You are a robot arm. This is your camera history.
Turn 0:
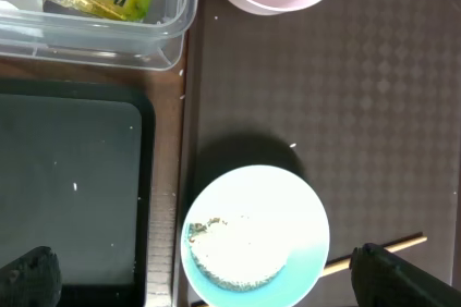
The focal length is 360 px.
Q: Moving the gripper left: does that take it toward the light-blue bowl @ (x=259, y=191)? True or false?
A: false
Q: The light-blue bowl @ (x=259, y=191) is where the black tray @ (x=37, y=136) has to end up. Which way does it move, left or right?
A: right
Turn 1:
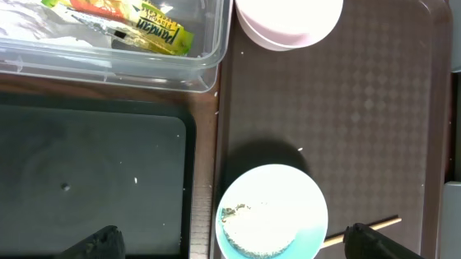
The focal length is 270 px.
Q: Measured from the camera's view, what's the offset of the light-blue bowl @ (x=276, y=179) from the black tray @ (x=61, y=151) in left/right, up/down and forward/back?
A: right: 23.4 cm, then down: 3.3 cm, then forward: 2.3 cm
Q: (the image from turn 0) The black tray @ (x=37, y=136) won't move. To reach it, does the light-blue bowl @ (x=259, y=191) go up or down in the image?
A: up
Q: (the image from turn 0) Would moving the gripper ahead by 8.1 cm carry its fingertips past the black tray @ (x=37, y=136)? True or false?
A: false
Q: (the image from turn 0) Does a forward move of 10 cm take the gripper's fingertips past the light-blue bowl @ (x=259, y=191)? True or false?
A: false
